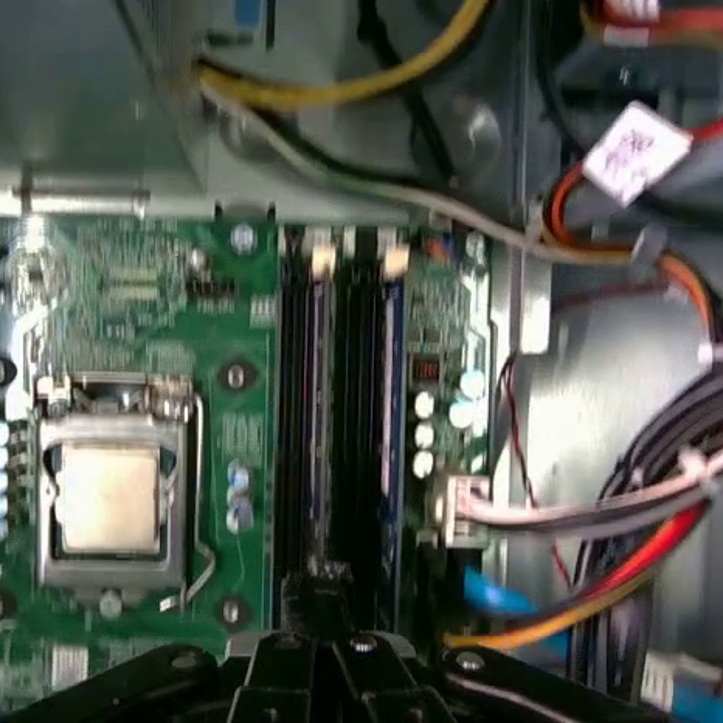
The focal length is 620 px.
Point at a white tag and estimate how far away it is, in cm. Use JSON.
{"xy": [641, 148], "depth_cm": 12.0}
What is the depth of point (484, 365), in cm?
19.5
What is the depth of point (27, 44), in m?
0.099
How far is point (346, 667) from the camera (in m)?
0.100
